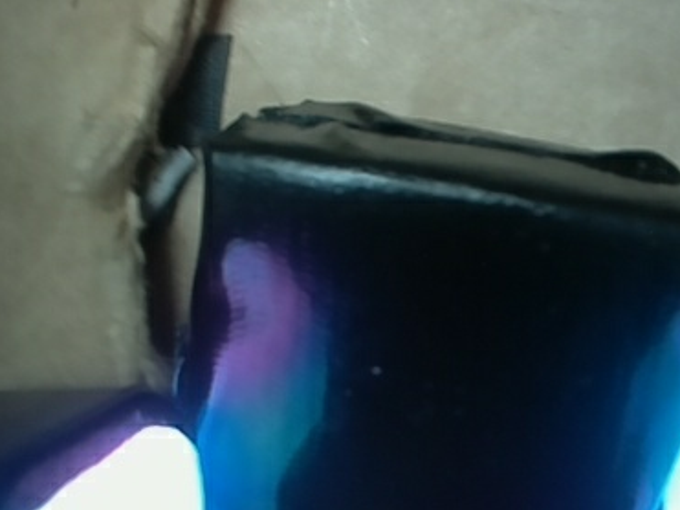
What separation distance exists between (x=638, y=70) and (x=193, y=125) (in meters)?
0.057

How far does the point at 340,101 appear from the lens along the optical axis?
3.00 inches

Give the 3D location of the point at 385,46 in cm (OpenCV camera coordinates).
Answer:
(0.6, -2.6, 7.5)

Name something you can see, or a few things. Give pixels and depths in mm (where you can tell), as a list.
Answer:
- black box [451, 369]
- brown paper [581, 2]: 70 mm

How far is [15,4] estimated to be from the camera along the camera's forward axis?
0.276 ft

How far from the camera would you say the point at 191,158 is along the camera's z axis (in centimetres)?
8.0

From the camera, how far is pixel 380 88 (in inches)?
2.96

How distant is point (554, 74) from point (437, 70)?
0.015 metres

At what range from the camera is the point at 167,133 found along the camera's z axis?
81 mm

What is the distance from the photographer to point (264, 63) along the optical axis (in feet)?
0.254

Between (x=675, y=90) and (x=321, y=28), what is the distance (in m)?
0.045

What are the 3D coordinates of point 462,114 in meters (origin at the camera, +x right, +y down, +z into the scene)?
(0.015, -0.017, 0.074)

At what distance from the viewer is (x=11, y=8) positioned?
0.277 ft

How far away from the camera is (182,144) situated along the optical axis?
80 millimetres
